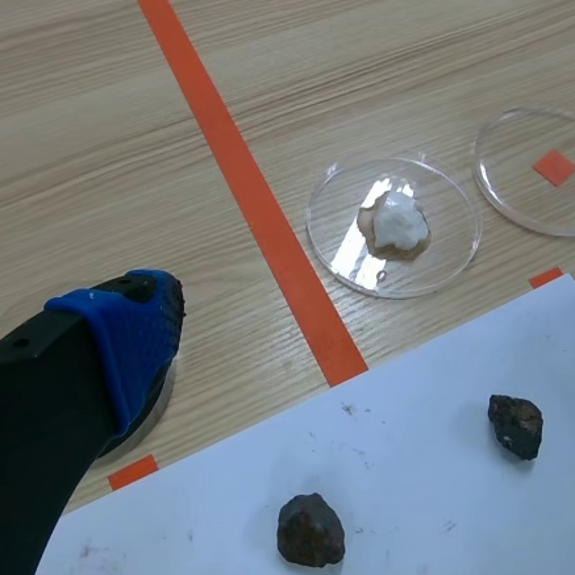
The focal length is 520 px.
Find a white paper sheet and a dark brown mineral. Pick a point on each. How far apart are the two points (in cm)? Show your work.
White paper sheet: at (450, 520), depth ≈ 21.2 cm
Dark brown mineral: at (309, 534), depth ≈ 19.0 cm
Difference across the image ≈ 5.7 cm
Depth difference = 21.2 − 19.0 = 2.2 cm
Total distance = √(difference across the image² + depth difference²) = √(5.7² + 2.2²) = 6.1 cm
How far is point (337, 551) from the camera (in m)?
0.193
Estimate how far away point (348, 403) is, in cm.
23.3
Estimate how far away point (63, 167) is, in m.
0.292
